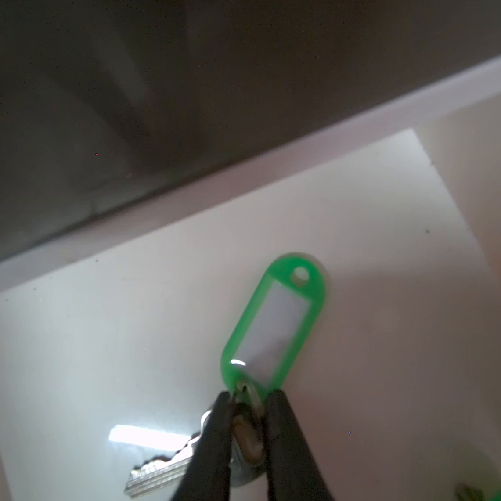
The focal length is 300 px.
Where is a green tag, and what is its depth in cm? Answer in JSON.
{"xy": [246, 352], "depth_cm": 12.6}
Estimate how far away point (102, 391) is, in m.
0.108
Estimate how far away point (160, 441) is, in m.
0.108
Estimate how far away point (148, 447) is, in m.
0.106
